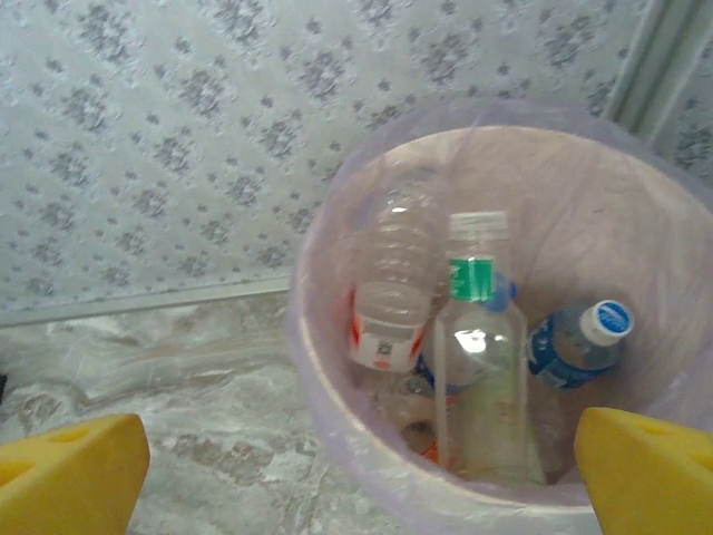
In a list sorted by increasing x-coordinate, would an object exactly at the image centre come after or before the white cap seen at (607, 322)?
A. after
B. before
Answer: B
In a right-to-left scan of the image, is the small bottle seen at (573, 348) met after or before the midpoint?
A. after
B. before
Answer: B
